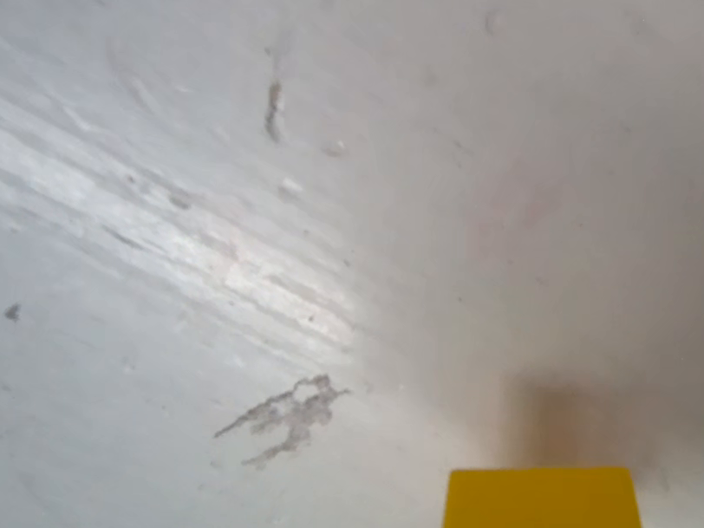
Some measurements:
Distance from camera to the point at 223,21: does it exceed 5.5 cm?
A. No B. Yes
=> B.
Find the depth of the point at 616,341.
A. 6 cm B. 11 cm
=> B.
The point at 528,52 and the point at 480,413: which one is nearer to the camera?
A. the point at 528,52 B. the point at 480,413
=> A.
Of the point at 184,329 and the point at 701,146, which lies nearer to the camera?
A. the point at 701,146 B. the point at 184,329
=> A.
